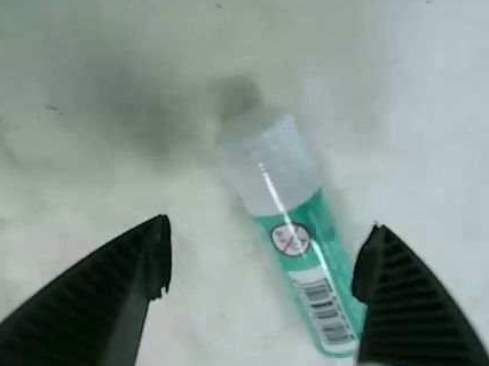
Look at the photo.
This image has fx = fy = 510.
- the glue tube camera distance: 15 cm
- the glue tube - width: 2 cm
